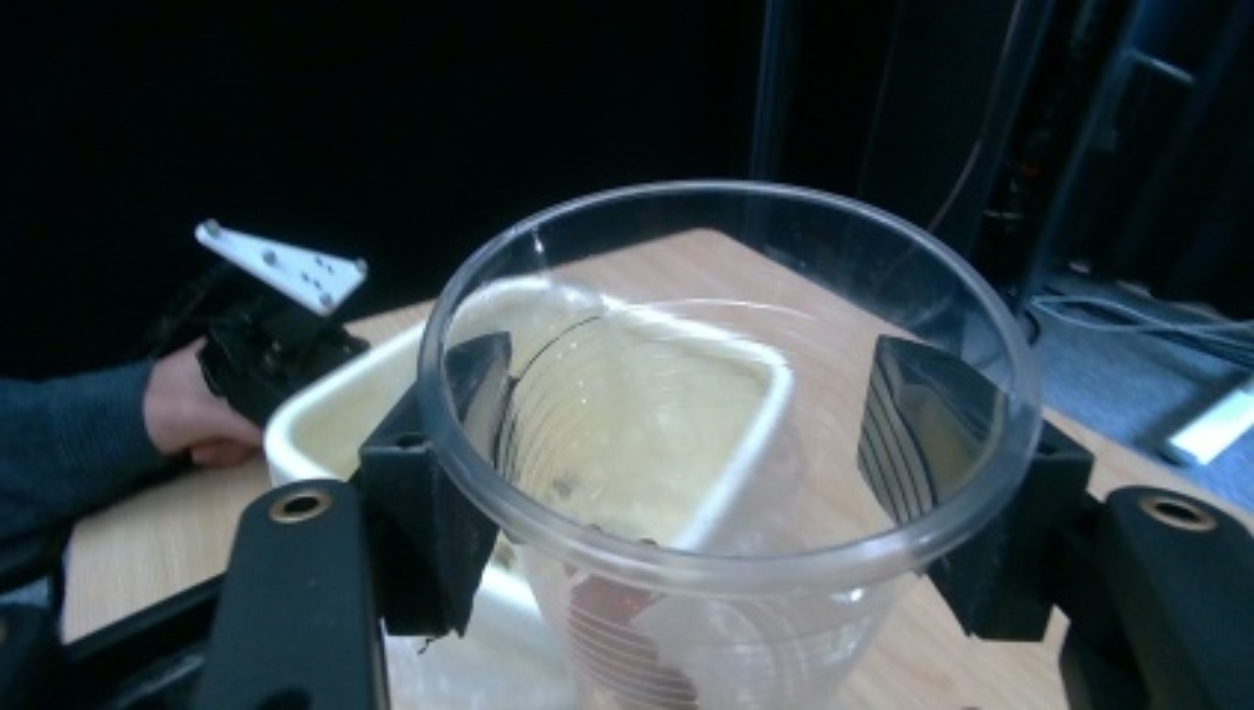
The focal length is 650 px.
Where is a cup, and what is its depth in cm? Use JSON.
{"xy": [726, 575], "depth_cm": 5.7}
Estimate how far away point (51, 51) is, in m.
0.776
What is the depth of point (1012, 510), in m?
0.071
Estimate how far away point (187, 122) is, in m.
0.896
